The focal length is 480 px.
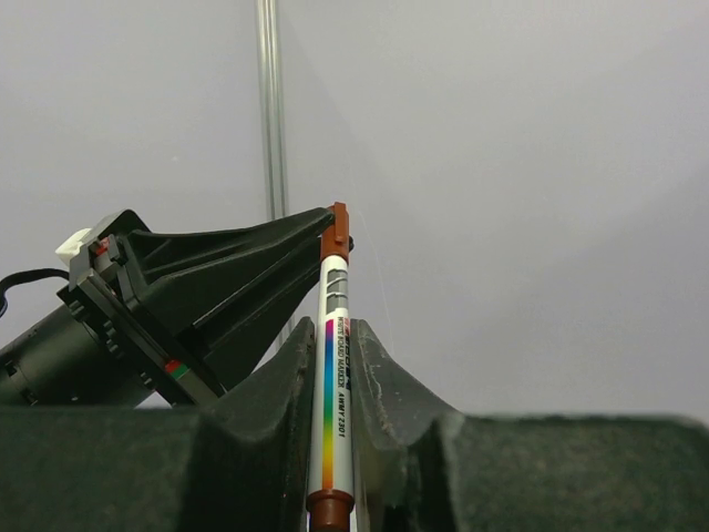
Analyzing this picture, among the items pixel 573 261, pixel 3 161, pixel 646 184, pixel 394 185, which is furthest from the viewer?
pixel 394 185

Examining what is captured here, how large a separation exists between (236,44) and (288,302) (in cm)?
78.8

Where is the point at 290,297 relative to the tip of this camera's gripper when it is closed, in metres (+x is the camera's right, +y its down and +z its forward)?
(-0.020, -0.007, 0.052)

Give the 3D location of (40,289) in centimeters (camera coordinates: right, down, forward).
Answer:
(-38.6, 2.9, 56.9)

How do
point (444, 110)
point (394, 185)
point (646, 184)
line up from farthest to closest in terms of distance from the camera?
point (394, 185), point (444, 110), point (646, 184)

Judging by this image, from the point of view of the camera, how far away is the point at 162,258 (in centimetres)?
22.1

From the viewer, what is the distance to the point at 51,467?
3.1 centimetres

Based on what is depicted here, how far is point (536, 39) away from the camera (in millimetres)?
664

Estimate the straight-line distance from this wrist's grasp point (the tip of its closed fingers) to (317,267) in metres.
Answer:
0.058

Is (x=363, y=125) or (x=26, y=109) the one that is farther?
(x=363, y=125)

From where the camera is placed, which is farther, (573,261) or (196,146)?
(196,146)

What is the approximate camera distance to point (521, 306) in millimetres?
715

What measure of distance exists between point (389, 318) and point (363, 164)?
0.269 meters

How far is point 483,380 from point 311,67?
0.614 metres

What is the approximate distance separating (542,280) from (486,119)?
24.9 centimetres

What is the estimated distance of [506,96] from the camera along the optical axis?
27.27 inches

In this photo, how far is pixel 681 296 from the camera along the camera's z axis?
0.609 metres

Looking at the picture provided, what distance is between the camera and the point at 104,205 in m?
0.652

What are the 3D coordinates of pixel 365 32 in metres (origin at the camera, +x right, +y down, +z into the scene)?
(0.017, -0.387, 0.797)

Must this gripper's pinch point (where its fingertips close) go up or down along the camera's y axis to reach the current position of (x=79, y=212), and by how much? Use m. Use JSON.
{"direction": "up", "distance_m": 0.091}

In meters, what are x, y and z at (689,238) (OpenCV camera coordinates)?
(0.410, -0.033, 0.598)

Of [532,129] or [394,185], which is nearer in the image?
[532,129]

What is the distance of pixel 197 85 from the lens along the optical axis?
78.3cm

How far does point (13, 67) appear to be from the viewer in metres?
0.581

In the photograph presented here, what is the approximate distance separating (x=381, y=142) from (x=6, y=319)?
0.589 m

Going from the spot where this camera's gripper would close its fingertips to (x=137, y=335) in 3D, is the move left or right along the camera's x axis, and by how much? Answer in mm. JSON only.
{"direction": "left", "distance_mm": 76}

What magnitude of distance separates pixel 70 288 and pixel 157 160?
0.612 meters
